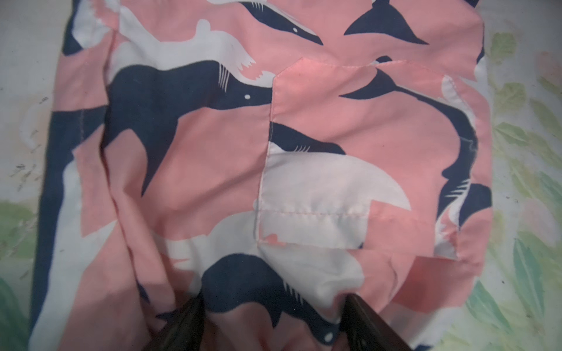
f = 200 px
**Question:** What would it take, sideways and vertically, for the arm to point at the fabric at (270, 150) (centimetres)?
**Answer:** left: 0.3 centimeters / up: 5.6 centimeters

**Question:** How far in the gripper's pointing direction does the fabric at (270, 150) lie beyond the fingertips (centimetres)?
**Answer:** roughly 3.8 centimeters

